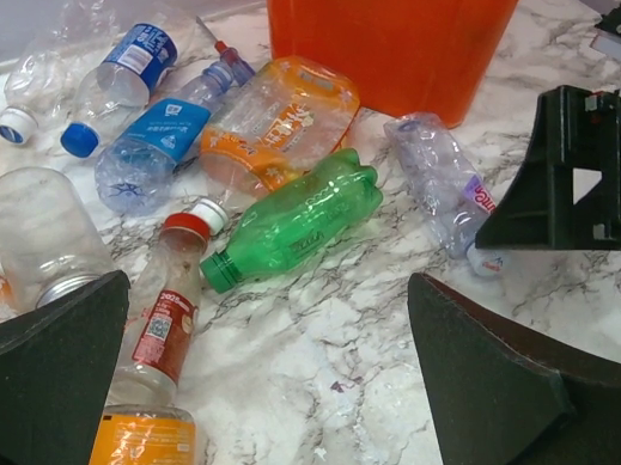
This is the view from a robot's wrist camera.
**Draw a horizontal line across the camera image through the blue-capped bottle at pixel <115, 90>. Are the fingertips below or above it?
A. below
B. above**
A. below

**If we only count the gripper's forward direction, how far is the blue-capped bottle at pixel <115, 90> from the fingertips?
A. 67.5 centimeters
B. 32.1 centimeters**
B. 32.1 centimeters

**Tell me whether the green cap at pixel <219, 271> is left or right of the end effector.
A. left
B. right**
A. left

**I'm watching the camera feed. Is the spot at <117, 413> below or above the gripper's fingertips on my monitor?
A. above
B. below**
B. below

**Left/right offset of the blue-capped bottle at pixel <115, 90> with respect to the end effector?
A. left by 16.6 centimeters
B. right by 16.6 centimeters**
A. left by 16.6 centimeters

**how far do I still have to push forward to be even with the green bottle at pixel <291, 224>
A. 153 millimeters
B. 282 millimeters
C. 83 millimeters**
A. 153 millimeters

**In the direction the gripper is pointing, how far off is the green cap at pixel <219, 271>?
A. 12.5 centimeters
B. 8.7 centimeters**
A. 12.5 centimeters

